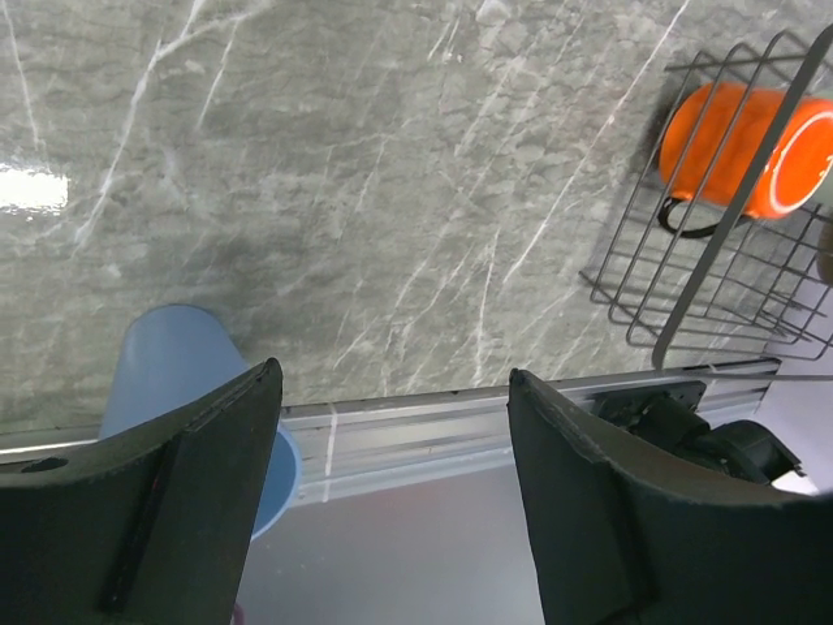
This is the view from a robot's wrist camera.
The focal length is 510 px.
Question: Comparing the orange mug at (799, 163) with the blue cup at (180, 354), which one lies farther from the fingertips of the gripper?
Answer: The orange mug.

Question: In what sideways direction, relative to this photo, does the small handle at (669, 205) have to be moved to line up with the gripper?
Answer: Left.

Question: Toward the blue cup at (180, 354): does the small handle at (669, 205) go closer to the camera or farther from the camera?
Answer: Closer.

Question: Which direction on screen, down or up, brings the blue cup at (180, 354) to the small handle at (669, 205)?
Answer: Up.

